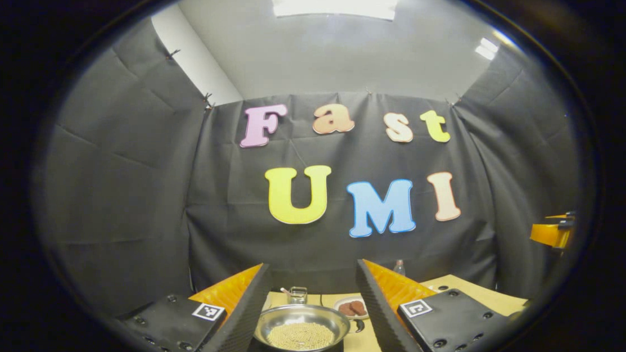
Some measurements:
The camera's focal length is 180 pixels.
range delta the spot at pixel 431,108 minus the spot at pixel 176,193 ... 12.9 in
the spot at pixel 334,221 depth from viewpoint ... 33.9 in
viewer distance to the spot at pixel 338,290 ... 29.8 in
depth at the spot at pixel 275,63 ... 77.0 in
